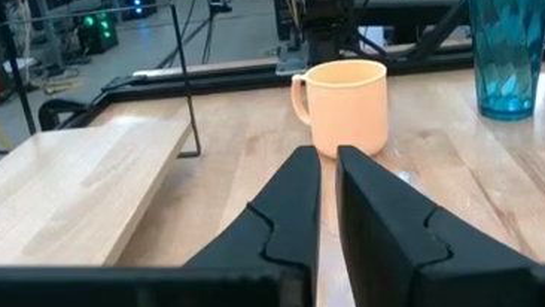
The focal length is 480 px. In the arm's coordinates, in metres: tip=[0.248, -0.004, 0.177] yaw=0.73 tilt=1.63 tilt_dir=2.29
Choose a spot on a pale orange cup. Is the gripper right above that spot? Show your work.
Pale orange cup: pixel (347, 114)
Where the gripper would land: below the picture
Error right in the picture ≈ 0.041 m
Error up in the picture ≈ 0.354 m
Picture right, in the arm's axes = (cos(yaw), sin(yaw)) = (cos(0.73), sin(0.73)) = (0.745, 0.667)
Picture up, in the arm's axes = (-sin(yaw), cos(yaw)) = (-0.667, 0.745)
Move = error right × picture right + error up × picture up = 0.041 × (0.745, 0.667) + 0.354 × (-0.667, 0.745) = (-0.206, 0.291) m
New position = tip + move = (0.248, -0.004) + (-0.206, 0.291) = (0.042, 0.287) m
Distance to move = √((-0.206)² + 0.291²) = 0.357 m
Lined up (within 0.02 m)? 0.357 ≥ 0.02, so no
